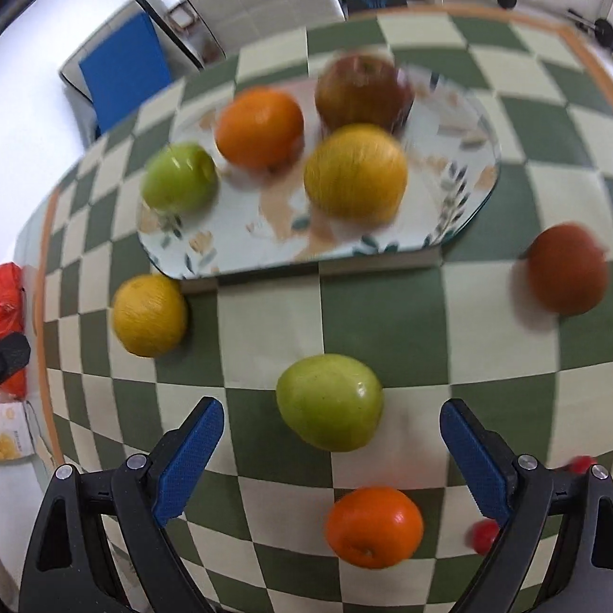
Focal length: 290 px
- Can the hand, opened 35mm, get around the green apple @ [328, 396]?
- no
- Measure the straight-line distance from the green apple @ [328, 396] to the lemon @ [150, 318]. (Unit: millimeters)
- ~130mm
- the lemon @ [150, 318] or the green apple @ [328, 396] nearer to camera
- the green apple
